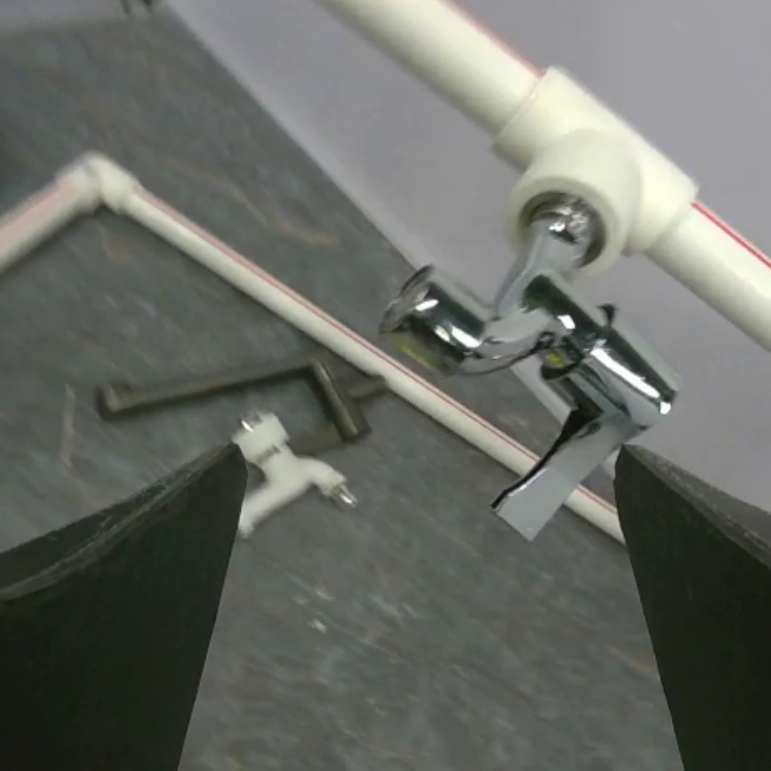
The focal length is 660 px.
Query: To slide the silver faucet near <604, 369> toward the white pipe near <408, 17>, which way do I push it, left or right, from the camera's view?
Result: Left
Query: An arm moving in from the image's left side grabs the first object it reaches horizontally. Which is it, the white pipe near <408, 17> or the silver faucet near <604, 369>?
Result: The white pipe
Query: Cropping away the upper part of the picture bit by bit, which of the silver faucet near <604, 369> or the white pipe near <408, 17> is the last to remain?
Result: The silver faucet
Query: Viewed upside down, would the silver faucet near <604, 369> look higher in the photo than the white pipe near <408, 17>?
Result: Yes
